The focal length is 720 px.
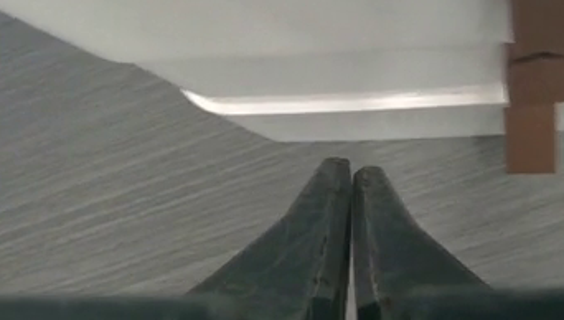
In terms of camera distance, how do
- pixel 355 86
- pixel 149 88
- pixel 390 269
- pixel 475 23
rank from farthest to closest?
1. pixel 149 88
2. pixel 355 86
3. pixel 475 23
4. pixel 390 269

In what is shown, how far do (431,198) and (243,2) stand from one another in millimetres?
197

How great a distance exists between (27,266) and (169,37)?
242mm

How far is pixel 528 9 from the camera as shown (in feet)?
0.425

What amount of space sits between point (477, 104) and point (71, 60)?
0.762ft

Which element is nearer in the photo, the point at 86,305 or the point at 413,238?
the point at 86,305

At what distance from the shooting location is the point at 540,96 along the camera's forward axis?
208 mm

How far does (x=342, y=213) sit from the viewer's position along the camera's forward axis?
11.3cm

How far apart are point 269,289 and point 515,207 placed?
0.254 metres

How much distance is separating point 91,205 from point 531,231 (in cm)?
21.6

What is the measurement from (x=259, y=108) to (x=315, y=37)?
0.100 metres

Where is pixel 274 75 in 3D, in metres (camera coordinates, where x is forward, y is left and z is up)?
(0.222, 0.002, 0.027)

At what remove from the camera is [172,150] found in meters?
0.367

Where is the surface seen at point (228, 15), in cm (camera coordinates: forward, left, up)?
(16.0, 1.2, 3.3)

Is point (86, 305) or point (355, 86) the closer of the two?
point (86, 305)

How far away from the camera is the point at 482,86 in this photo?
237mm

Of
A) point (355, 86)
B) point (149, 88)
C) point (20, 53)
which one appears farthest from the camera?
point (20, 53)

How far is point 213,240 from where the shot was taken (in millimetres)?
355

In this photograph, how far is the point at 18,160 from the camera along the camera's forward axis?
1.287ft

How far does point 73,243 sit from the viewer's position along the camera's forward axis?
1.235ft

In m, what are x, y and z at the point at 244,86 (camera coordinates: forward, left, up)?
(0.238, 0.012, 0.025)

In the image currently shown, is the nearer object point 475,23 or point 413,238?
point 413,238

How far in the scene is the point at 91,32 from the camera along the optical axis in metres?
0.175
